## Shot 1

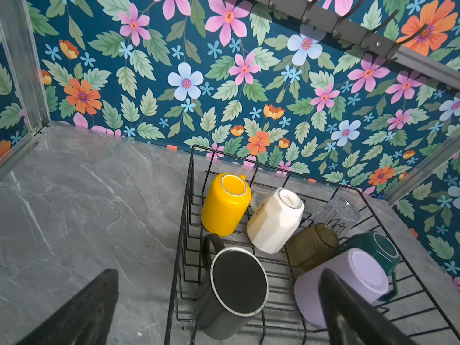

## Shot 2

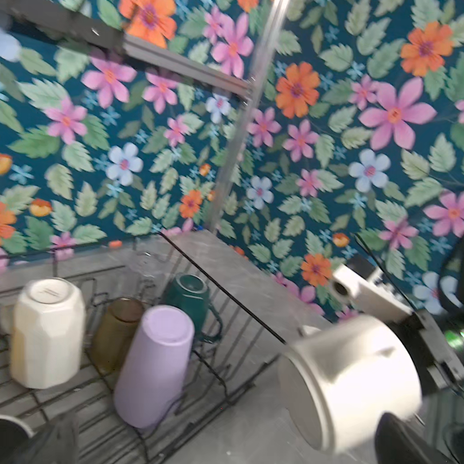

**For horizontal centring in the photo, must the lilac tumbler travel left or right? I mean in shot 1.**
left

